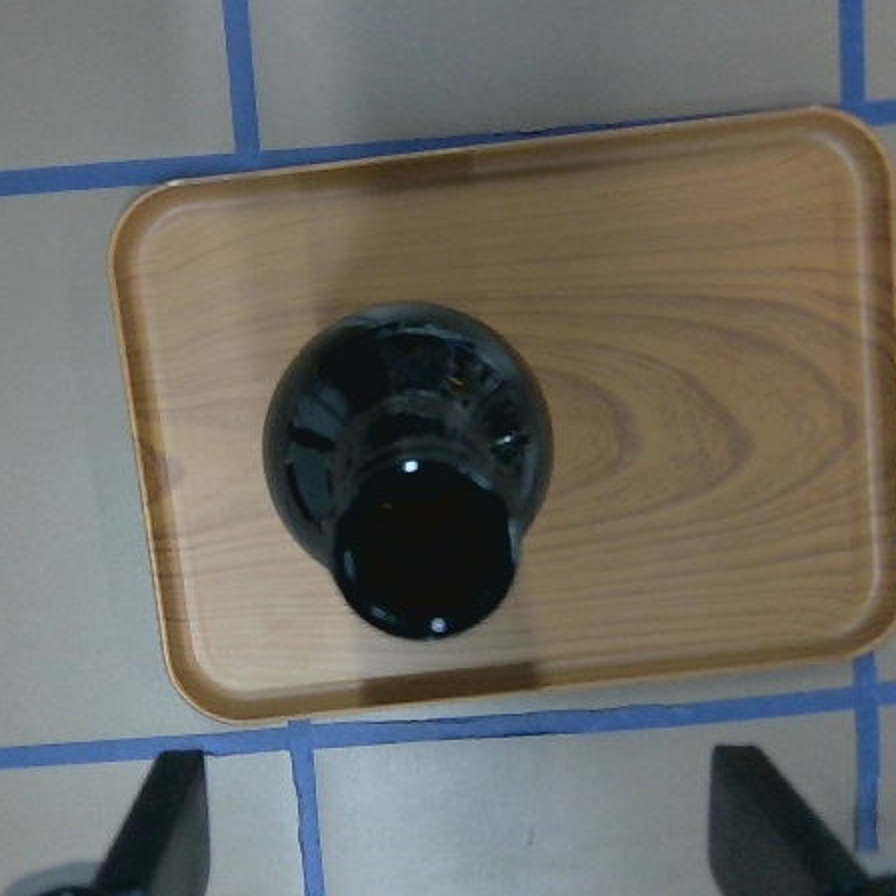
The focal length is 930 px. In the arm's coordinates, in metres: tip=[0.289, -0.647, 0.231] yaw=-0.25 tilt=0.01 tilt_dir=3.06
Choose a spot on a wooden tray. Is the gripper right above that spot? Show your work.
Wooden tray: pixel (689, 277)
Spot straight below the gripper: (415, 523)
Gap right in the picture ~ 0.112 m
Gap up in the picture ~ 0.101 m
Picture right, in the arm's axes = (cos(yaw), sin(yaw)) = (cos(-0.25), sin(-0.25)) = (0.969, -0.247)
Picture up, in the arm's axes = (-sin(yaw), cos(yaw)) = (0.247, 0.969)
Move = gap right * picture right + gap up * picture up = 0.112 * (0.969, -0.247) + 0.101 * (0.247, 0.969) = (0.133, 0.070) m
New position = tip + move = (0.289, -0.647) + (0.133, 0.070) = (0.422, -0.577) m
Distance to move = sqrt(0.133**2 + 0.070**2) = 0.150 m
Lined up (within 0.02 m)? 0.150 >= 0.02, so no
